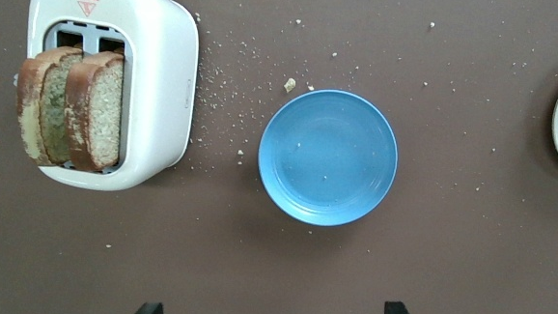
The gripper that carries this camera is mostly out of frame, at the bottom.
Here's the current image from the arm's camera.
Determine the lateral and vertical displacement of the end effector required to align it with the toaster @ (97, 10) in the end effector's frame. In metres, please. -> Left: 0.183 m / up: 0.196 m
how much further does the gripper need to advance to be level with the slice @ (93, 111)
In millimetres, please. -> 164 mm
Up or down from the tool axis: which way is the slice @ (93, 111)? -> Up
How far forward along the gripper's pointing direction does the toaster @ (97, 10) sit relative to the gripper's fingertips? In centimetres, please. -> 20.9 cm
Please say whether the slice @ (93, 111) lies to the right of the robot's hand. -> Nope
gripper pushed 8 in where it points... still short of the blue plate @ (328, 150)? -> Yep
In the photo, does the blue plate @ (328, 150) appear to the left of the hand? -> Nope
